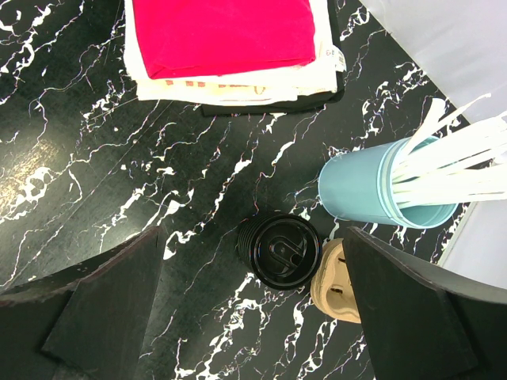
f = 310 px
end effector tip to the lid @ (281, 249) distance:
23.8 centimeters
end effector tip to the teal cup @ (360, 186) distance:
26.7 centimeters
